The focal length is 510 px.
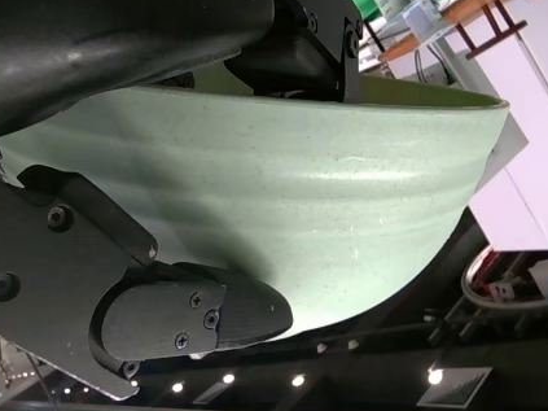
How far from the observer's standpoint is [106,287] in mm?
110

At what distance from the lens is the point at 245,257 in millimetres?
155

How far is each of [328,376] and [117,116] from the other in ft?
15.381

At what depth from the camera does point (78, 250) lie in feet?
0.340

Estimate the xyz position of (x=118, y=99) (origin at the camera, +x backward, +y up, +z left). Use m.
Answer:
(-0.127, 0.027, 0.039)

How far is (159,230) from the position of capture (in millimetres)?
152

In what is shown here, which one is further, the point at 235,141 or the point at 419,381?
the point at 419,381

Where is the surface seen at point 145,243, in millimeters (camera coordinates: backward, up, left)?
(-117, -8, 29)

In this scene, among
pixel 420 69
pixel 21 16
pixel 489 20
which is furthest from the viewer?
pixel 420 69

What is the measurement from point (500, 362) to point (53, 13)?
12.086 feet

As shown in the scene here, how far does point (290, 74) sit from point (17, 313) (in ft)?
0.330

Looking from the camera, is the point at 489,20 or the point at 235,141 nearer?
the point at 235,141

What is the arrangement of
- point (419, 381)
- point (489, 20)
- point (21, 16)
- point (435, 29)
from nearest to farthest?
point (21, 16)
point (435, 29)
point (489, 20)
point (419, 381)

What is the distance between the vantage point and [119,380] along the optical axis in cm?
11.6

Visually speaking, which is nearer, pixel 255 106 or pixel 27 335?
pixel 27 335

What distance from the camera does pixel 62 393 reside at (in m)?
5.542

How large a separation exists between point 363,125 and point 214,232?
53 millimetres

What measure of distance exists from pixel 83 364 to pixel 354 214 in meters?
0.081

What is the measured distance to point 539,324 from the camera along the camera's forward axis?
11.220 feet

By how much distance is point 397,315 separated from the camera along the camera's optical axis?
4.632m

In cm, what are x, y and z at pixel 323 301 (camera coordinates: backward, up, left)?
(-17.2, -3.2, -1.6)

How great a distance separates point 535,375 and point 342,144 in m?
3.518

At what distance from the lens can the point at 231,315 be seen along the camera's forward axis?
0.138 m
